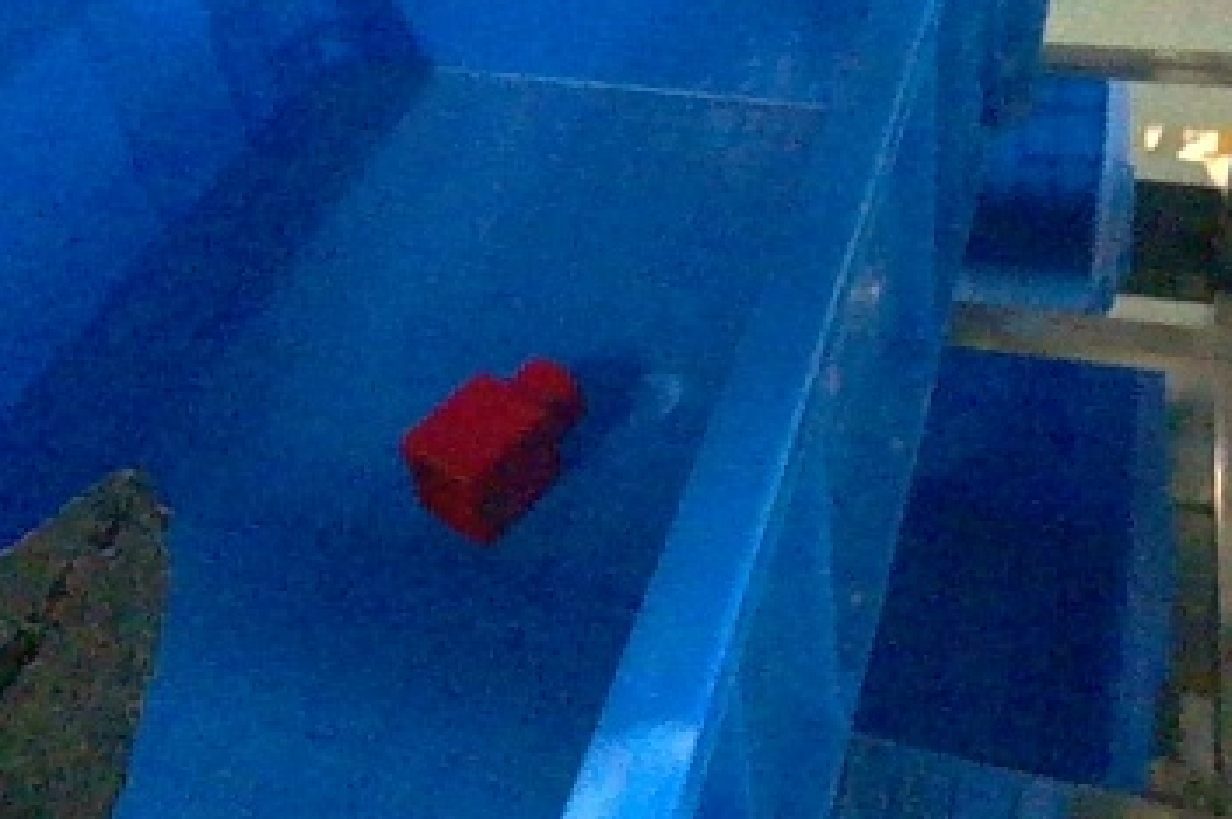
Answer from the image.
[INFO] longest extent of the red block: 62 millimeters
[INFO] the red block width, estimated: 42 millimeters
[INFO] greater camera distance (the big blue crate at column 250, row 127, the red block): The big blue crate
